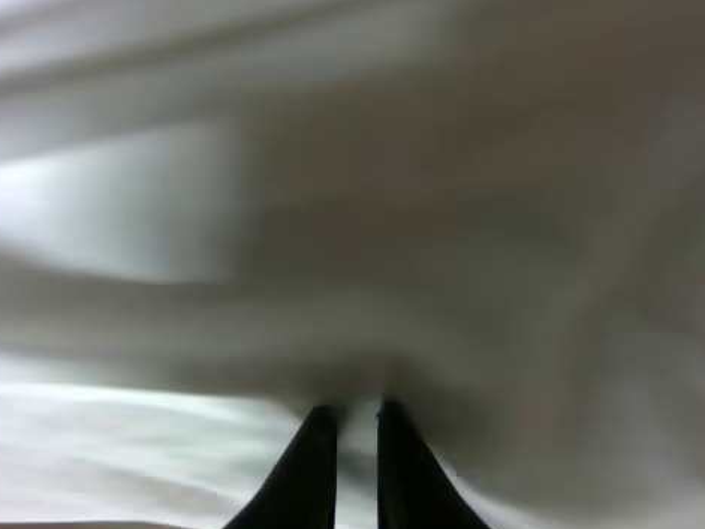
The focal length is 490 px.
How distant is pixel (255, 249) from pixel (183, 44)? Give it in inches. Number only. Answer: 1.4
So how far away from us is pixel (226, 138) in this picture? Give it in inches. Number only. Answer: 3.2
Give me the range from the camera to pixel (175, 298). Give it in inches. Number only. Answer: 3.5
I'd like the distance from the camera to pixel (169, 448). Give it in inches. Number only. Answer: 4.0
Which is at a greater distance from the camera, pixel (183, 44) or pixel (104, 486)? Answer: pixel (104, 486)
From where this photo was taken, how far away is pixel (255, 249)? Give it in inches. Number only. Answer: 3.4
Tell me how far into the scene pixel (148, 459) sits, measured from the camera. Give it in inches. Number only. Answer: 4.1
